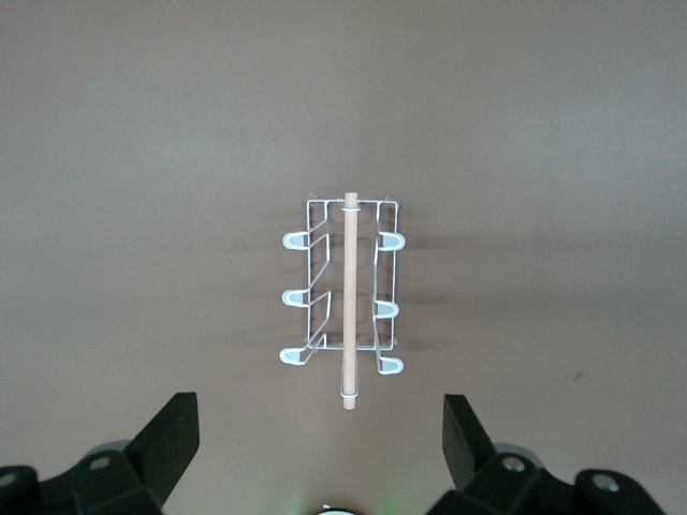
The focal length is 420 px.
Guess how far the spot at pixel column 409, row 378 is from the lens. 66.1 centimetres
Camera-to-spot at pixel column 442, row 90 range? 58.4 centimetres
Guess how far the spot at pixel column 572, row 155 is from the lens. 59.4 centimetres
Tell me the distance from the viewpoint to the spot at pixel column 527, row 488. 9.6 centimetres
